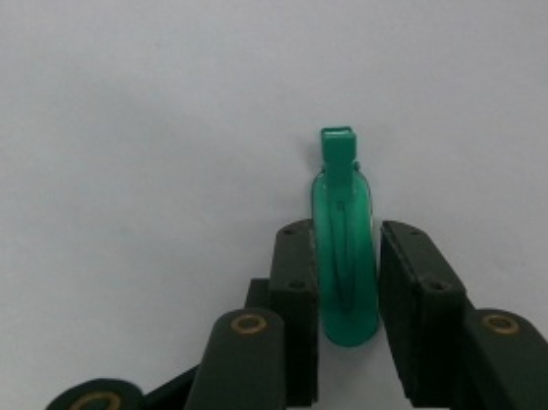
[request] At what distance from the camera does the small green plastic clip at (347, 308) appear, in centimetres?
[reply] 9.2 centimetres
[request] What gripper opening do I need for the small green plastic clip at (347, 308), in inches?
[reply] 0.5 inches
